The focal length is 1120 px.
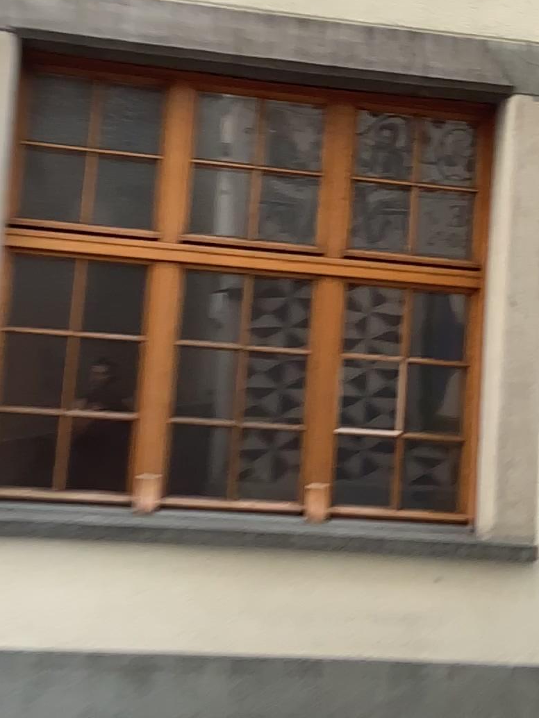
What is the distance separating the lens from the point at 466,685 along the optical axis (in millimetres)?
4494

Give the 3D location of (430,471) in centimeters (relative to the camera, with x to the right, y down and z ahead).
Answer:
(68, 47, 475)

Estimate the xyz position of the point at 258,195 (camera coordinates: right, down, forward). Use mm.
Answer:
(-49, -690, 4689)

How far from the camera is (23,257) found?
455 cm

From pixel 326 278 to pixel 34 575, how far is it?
1655 mm

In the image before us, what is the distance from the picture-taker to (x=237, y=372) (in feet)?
15.3

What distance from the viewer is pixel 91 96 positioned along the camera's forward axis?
4585 millimetres

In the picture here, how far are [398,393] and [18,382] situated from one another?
1573 millimetres

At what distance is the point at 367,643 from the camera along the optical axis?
4452 mm

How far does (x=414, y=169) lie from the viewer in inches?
190

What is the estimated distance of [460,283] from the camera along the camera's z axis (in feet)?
15.8

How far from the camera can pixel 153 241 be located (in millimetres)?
4624

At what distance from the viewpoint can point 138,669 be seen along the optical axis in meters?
4.31

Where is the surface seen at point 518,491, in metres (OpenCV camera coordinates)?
(1.02, 0.54, 4.60)
